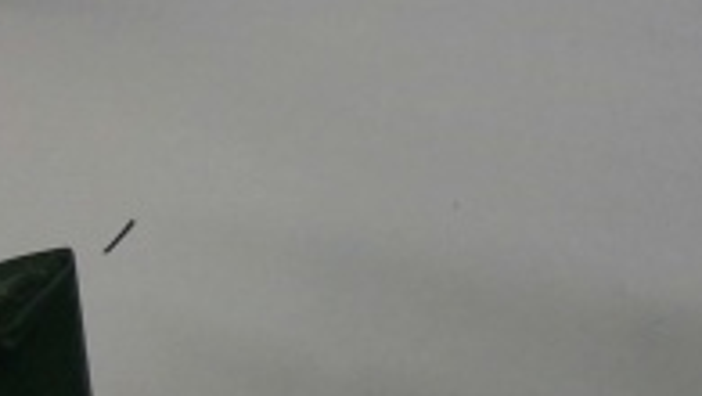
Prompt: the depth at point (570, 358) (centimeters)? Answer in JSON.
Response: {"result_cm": 14.5}

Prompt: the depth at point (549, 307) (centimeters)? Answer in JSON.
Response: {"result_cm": 15.1}

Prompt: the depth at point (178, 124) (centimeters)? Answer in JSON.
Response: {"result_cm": 19.7}

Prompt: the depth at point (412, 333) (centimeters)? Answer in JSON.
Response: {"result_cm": 15.3}

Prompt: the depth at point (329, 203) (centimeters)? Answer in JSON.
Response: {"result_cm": 17.5}

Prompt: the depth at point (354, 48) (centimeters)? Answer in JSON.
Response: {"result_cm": 20.3}

